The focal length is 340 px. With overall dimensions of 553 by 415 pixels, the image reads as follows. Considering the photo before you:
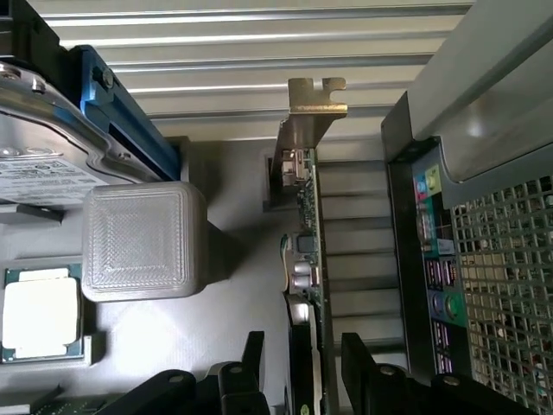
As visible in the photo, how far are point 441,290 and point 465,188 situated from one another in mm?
60

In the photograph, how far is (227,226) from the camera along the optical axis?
0.734 feet

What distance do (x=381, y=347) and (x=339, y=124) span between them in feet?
0.503

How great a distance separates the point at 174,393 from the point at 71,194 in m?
0.135

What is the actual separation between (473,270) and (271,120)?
0.157 metres

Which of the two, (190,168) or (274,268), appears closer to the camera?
(190,168)

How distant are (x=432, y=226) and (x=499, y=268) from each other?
0.056 m

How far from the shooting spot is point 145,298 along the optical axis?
0.265ft

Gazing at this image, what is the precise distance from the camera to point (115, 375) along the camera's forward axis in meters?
0.205

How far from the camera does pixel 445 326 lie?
18.5 centimetres

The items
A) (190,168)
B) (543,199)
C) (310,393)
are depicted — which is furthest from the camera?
(190,168)

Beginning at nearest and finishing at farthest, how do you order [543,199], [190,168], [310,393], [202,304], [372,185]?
[543,199], [310,393], [190,168], [202,304], [372,185]

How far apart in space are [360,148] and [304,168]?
0.341 feet

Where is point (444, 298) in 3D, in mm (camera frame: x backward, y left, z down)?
(-184, -92, 47)

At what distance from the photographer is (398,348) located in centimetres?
21.7

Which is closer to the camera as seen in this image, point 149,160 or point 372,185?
point 149,160

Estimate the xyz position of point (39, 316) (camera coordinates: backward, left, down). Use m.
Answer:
(-0.195, 0.137, 0.061)

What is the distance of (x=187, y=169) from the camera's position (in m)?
0.189

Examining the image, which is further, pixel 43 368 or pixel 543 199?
pixel 43 368

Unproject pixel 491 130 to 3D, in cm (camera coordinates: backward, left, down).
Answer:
(-15.7, -10.1, -3.8)

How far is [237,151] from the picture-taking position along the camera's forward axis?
0.234m

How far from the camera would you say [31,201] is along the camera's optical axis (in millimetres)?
184

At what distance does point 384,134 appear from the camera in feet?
0.732
